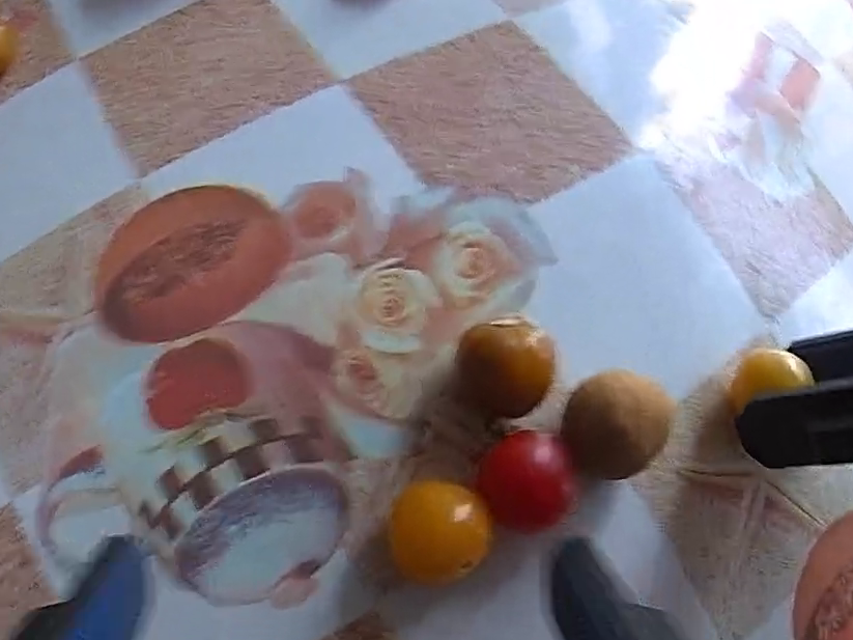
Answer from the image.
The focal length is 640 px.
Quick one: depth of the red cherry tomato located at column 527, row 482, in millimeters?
125
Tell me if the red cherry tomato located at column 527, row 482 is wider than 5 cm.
No
